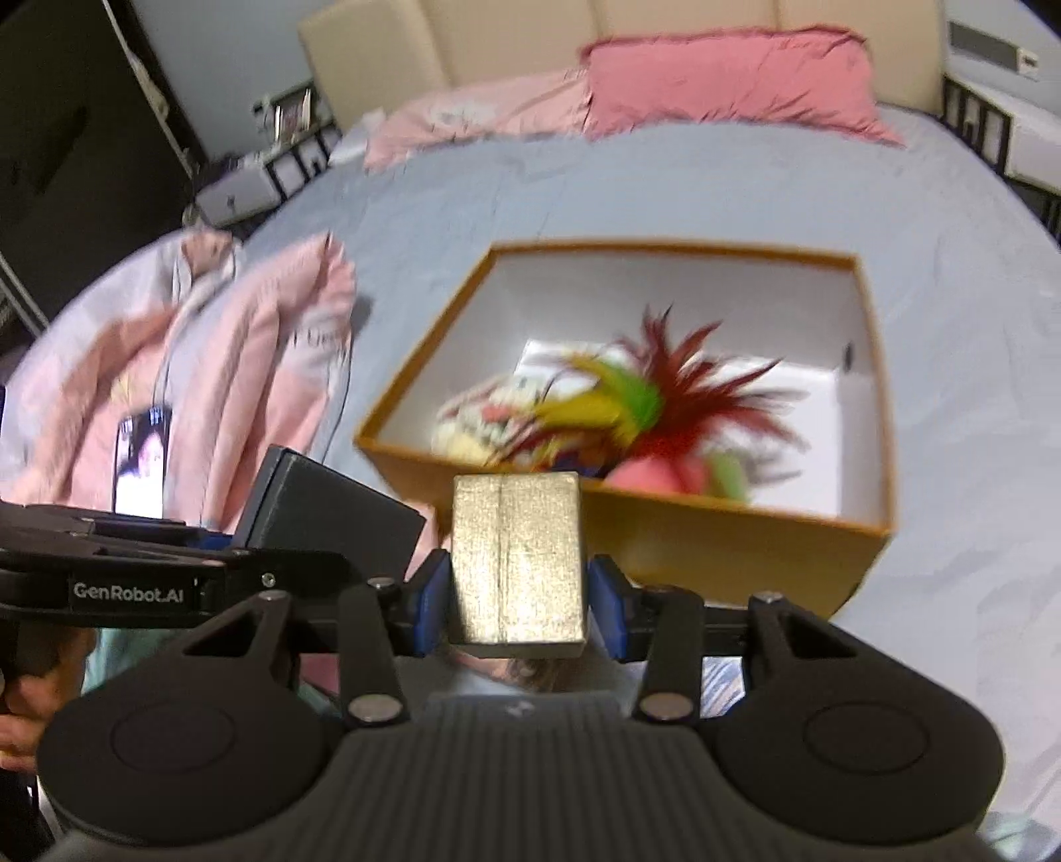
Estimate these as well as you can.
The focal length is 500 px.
Question: If the camera swivels sideways, in which direction, right or left, does the grey box at x=332, y=511 get centred before it is lost?
A. left
B. right
Answer: A.

Question: Does the part of the orange box at x=730, y=551 fall inside the right half of the frame?
A. yes
B. no
Answer: A.

